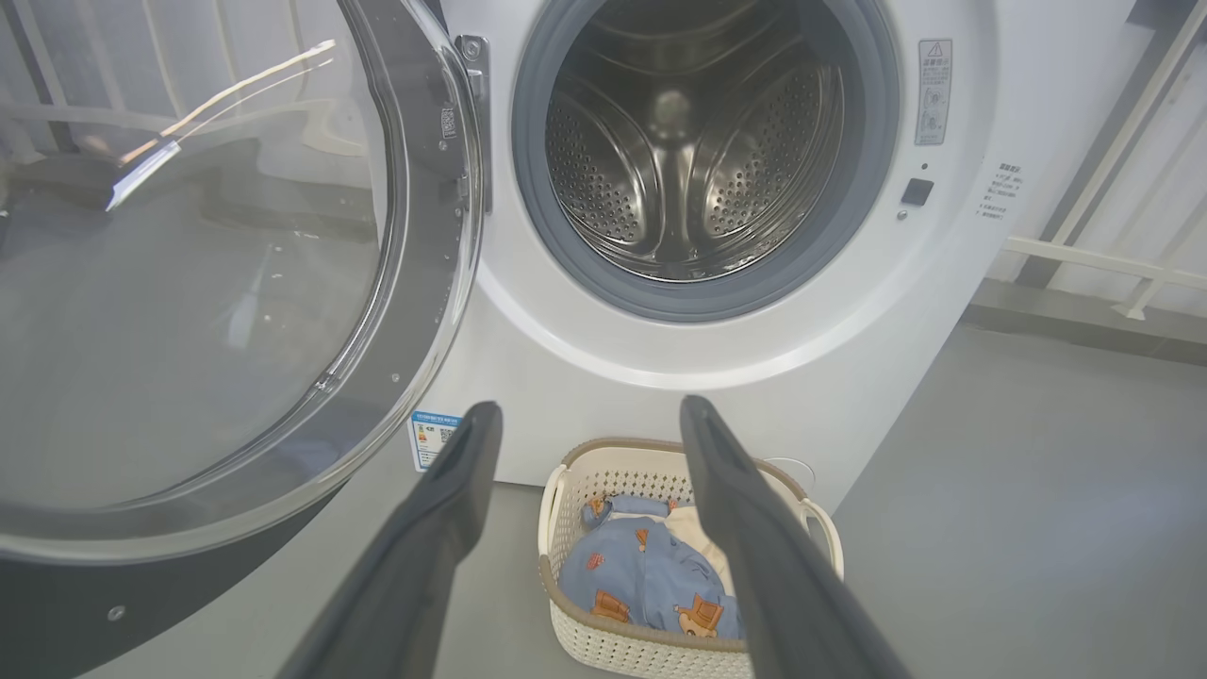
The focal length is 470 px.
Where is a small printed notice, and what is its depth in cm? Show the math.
Pixel: (932, 48)
Edges: (932, 144), (936, 40)
Apparent span = sqrt((936 - 932)**2 + (144 - 40)**2) = 104 px
Physical span ~ 7.8 cm
Depth = focal length * physical span / apparent span = 470 * 7.8 / 104 = 35.2 cm
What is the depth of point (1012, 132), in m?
0.363
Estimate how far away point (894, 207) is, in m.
0.417
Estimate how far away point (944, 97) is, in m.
0.363
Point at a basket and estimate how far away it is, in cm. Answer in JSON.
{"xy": [614, 465], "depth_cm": 57.6}
